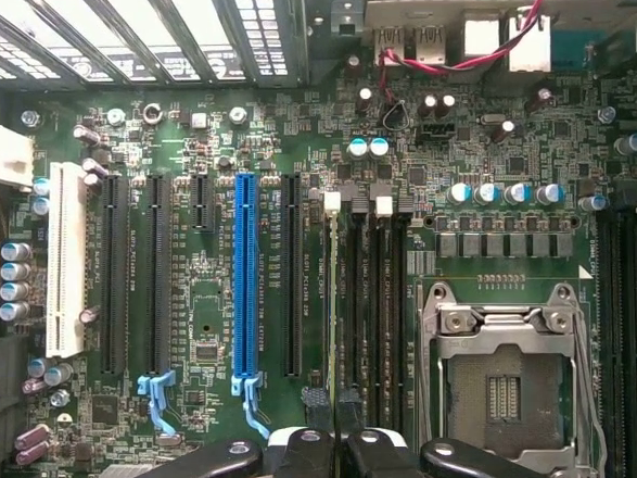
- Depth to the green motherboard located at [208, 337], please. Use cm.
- 19.6 cm
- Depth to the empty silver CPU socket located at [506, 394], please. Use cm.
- 19.2 cm
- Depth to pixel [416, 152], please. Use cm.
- 19.9 cm
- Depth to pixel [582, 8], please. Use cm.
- 17.2 cm
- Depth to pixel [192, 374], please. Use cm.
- 19.5 cm
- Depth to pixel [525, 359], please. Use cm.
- 19.1 cm
